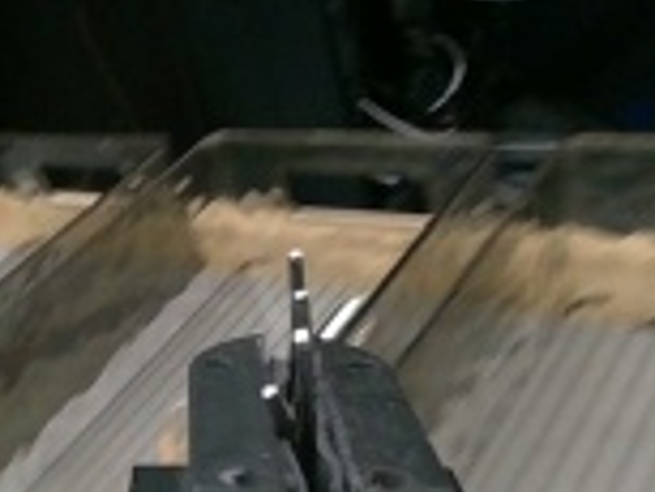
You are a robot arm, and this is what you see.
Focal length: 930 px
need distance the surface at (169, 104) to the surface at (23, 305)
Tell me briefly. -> Somewhere around 3.9 feet.
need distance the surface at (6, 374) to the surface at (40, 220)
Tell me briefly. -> Somewhere around 0.7 feet.
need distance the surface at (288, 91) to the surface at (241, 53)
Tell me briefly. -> Somewhere around 0.3 feet.
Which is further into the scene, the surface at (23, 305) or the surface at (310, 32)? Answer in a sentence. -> The surface at (310, 32) is farther.
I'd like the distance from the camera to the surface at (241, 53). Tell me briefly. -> Around 4.9 feet.
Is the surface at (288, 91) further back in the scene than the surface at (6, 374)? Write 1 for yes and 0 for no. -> 1
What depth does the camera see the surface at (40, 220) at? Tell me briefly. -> Approximately 1.9 feet.
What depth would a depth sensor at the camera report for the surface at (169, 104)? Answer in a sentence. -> I'd say 5.1 feet.
